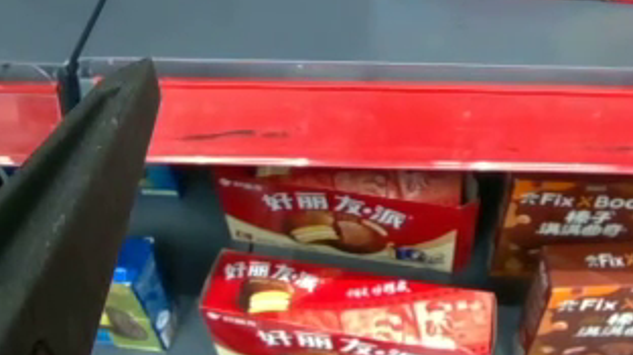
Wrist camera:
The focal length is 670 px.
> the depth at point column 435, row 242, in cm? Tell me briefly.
The estimated depth of point column 435, row 242 from the camera is 76 centimeters.
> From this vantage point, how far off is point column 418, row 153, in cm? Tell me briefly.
Looking through the camera, point column 418, row 153 is about 33 centimeters away.
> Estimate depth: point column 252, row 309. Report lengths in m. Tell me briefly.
The depth of point column 252, row 309 is 0.66 meters.
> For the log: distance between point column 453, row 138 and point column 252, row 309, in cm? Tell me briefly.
The estimated distance from point column 252, row 309 to point column 453, row 138 is 39 centimeters.
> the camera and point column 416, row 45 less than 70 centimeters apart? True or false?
True
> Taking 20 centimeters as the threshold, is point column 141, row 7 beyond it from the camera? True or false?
True
